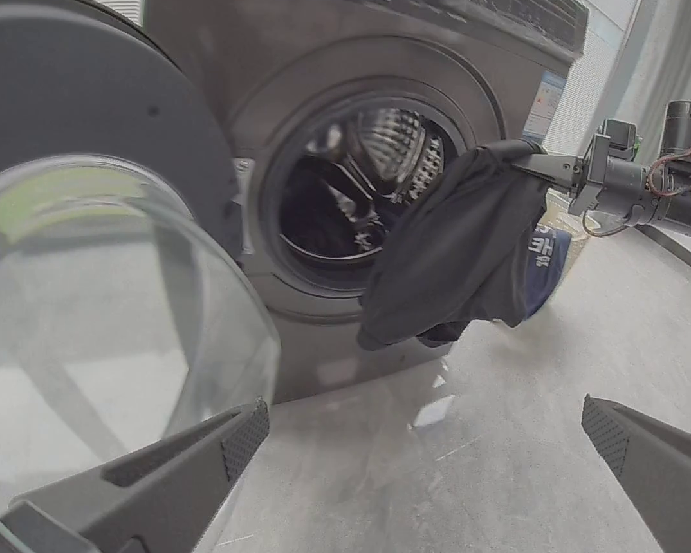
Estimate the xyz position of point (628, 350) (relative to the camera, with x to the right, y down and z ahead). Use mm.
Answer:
(979, 298, 917)

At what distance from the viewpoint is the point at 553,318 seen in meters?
1.021

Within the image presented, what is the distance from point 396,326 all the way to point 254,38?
0.342 m

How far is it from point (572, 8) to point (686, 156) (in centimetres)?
32.6

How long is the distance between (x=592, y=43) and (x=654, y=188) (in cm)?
185.9

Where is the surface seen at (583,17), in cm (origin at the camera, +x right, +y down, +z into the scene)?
(34.8, -39.9, 33.5)

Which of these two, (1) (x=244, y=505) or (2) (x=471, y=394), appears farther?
(2) (x=471, y=394)

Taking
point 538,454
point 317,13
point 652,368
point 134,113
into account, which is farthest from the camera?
point 652,368

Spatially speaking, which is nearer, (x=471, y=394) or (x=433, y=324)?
(x=433, y=324)

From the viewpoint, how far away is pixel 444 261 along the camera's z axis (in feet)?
1.122

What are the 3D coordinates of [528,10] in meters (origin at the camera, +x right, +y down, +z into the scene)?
(0.225, -0.350, 0.312)

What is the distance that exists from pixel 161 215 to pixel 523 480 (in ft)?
2.574

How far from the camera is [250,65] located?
30.0cm

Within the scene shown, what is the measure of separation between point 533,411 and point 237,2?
0.958m

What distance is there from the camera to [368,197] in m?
0.794

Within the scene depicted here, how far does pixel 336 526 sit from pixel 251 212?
1.762 feet

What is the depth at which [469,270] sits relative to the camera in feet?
1.115

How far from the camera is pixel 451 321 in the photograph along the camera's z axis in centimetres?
39.0

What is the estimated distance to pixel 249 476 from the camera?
58.4 centimetres

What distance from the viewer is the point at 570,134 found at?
1614 mm

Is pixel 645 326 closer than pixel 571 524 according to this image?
No

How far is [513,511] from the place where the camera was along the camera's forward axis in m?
0.546

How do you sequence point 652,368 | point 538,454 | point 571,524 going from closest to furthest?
point 571,524 → point 538,454 → point 652,368
